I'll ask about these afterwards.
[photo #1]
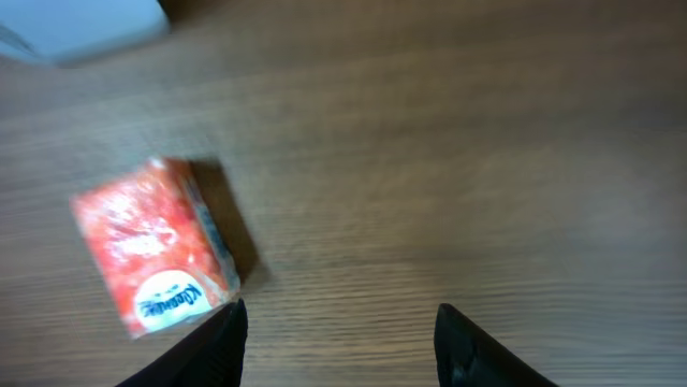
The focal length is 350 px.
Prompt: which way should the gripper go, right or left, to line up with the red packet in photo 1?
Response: Left

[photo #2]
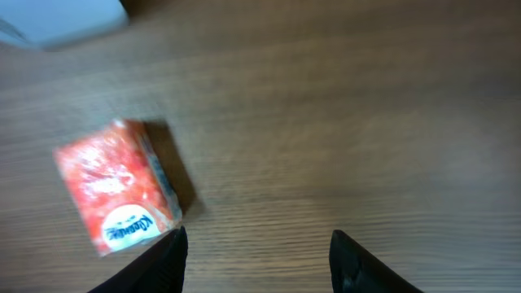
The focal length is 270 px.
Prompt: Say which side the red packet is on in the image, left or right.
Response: Left

